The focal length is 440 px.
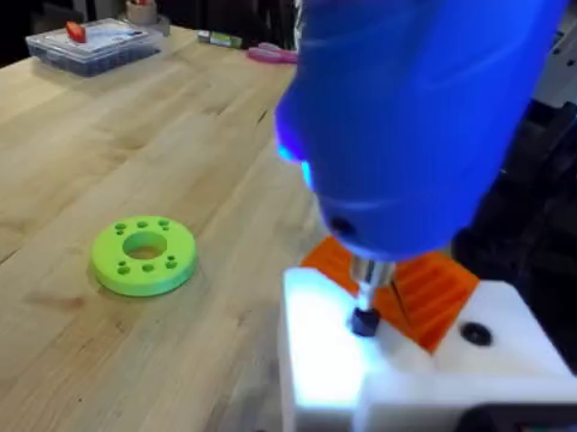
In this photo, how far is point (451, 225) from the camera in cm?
11.9

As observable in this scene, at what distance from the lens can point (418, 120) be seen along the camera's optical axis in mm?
96

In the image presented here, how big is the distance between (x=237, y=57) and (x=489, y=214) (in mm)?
607

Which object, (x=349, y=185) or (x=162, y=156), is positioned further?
(x=162, y=156)

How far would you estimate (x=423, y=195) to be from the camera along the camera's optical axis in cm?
10.8

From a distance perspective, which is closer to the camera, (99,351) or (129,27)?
(99,351)

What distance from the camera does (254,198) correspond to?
491 mm

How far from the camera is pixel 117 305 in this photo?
0.345 metres

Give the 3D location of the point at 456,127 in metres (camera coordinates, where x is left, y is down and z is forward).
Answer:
(-0.036, -0.019, 0.097)

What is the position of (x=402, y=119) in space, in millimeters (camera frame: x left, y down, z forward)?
(-24, -21, 96)

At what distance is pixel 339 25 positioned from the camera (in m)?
0.094

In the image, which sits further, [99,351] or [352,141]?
[99,351]

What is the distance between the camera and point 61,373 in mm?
292

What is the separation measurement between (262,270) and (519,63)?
1.075 ft

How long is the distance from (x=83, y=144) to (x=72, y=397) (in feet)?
1.129

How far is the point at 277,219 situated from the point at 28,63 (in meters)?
0.546

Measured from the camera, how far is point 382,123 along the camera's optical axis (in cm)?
9.8
